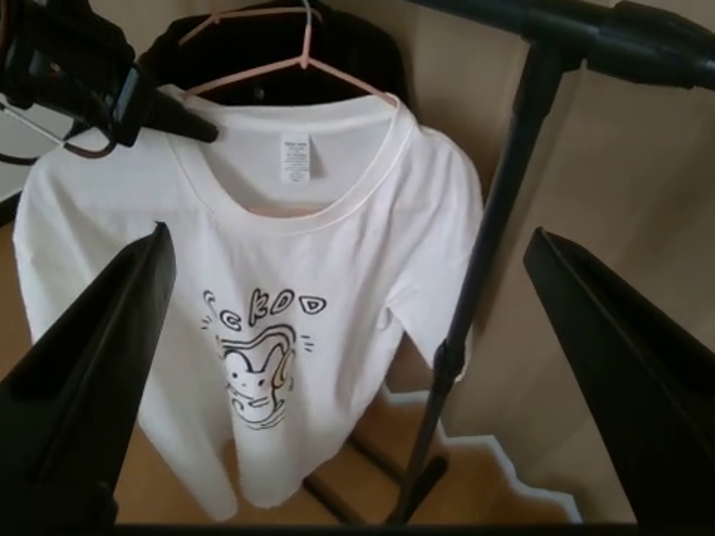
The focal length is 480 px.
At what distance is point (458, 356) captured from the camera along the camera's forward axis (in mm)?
562

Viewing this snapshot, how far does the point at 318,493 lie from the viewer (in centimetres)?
121.3

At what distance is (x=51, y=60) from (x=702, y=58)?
381mm

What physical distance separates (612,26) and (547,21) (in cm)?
3.5

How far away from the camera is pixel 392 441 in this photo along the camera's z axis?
1.30 meters

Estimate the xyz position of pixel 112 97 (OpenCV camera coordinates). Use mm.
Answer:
(-179, -125, 334)

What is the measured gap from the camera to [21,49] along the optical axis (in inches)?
11.20

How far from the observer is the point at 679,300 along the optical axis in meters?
0.68

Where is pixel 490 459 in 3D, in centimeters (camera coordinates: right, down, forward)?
(34.8, 50.4, 129.0)

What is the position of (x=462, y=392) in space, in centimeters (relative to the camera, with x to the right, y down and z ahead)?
(25.9, 31.0, 122.2)

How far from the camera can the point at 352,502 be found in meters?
1.21

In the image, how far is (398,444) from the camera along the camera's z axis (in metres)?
1.29

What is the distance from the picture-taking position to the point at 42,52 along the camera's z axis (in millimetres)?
294

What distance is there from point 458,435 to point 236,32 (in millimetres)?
1165

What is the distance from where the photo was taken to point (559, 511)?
120.7 cm

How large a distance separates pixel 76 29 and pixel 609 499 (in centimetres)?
128.6
